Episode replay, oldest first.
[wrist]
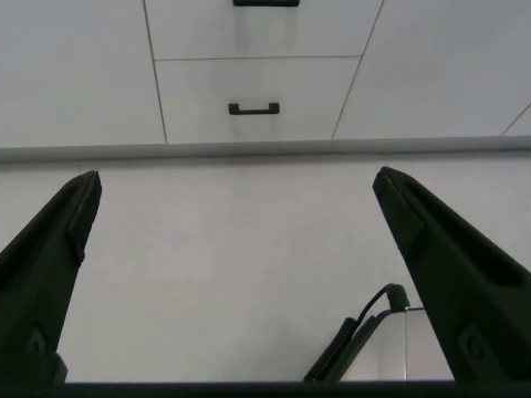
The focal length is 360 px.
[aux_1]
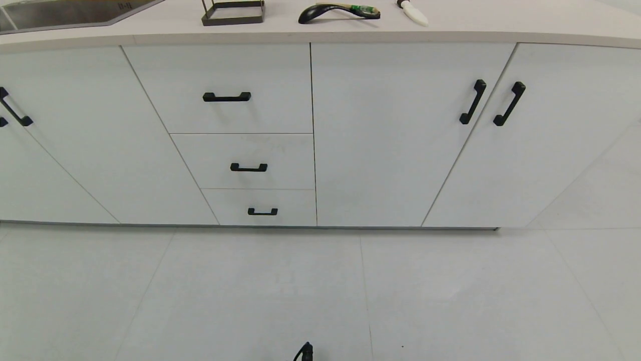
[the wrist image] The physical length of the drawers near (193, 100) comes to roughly 34.3 cm.
